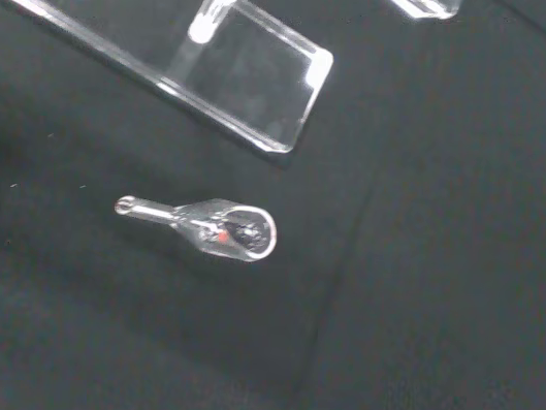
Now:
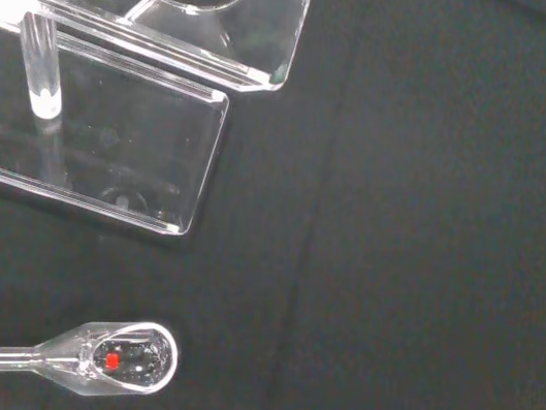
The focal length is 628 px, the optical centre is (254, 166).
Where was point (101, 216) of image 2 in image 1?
[226, 126]
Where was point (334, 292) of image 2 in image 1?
[390, 224]
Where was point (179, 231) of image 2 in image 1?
[283, 149]
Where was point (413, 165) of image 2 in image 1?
[459, 143]
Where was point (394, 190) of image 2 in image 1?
[443, 158]
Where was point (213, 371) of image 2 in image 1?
[294, 260]
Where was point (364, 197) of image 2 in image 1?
[420, 158]
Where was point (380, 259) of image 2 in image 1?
[426, 208]
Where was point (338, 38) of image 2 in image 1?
[414, 33]
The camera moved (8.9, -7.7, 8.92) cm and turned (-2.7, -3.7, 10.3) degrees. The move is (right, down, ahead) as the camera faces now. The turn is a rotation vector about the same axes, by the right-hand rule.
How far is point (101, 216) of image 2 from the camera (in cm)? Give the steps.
Match in image 1: (226, 126)
Lens distortion: small
Corrected for the turn = (226, 126) rotated by (2.7, 3.7, -10.3) degrees = (257, 98)
Disparity in x = 257 - 101 = 156 px
Pixels from centre = 257 - 254 = 3 px
Depth = (focal length · move right - pixels from centre · move ahead) / disparity = (628 · 8.9 - 3 · 8.92) / 156 = (5589.2 - 26.76) / 156 = 5562.44 / 156 = 35.7 cm
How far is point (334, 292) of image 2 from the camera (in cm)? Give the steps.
Match in image 1: (390, 224)
Lens distortion: small
Corrected for the turn = (390, 224) rotated by (2.7, 3.7, -10.3) degrees = (438, 166)
Disparity in y = 166 - 292 = -126 px
Pixels from centre = 166 - 166 = 0 px
Depth = (focal length · move down - pixels from centre · move ahead) / disparity = (628 · (-7.7) - 0 · 8.92) / (-126) = (-4835.6 - 0) / (-126) = -4835.6 / (-126) = 38.4 cm
